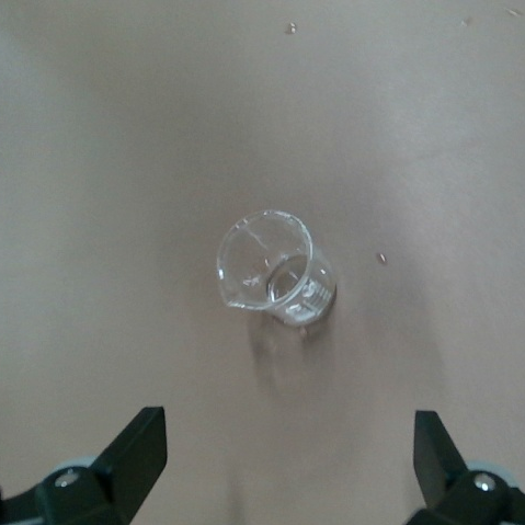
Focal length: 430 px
Q: For a straight-on approach to the cup, what lateral and vertical repositioning does the gripper need first?
A: 0.7 inches left / 1.8 inches up
Q: What distance along the pointing axis separates the jaws from the cup?
A: about 4.0 inches
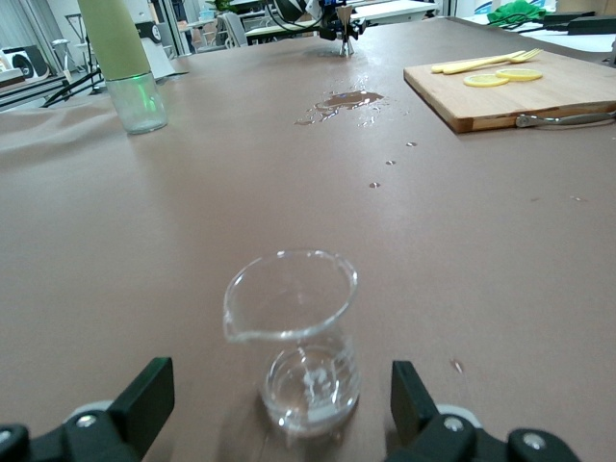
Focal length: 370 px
Q: What distance along the pointing axis separates the jaws from the cup located at <287, 300>?
A: about 2.1 inches
